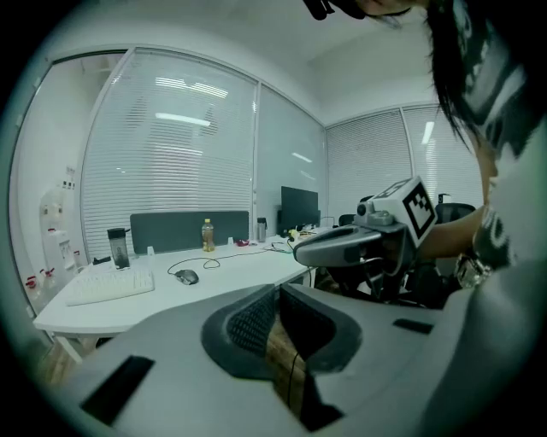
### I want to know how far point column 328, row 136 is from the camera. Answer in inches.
69.4

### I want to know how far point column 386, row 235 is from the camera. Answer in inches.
4.7

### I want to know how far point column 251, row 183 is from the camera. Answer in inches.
41.9

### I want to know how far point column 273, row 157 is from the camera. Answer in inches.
46.9

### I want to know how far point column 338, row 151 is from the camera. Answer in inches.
66.4

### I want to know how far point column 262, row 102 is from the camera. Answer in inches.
41.4

